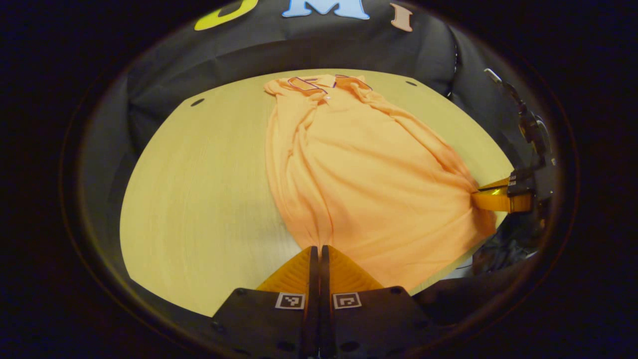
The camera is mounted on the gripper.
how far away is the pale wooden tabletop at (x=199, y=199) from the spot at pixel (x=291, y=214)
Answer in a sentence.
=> I get 0.138 m.
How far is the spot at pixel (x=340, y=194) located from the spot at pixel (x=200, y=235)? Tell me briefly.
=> Roughly 0.184 m.
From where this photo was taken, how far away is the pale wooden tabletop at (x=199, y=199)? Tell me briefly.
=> Around 0.176 m.
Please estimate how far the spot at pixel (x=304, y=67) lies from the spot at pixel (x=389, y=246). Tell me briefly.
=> Best guess: 0.767 m.
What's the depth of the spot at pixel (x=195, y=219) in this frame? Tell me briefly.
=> 0.160 m.
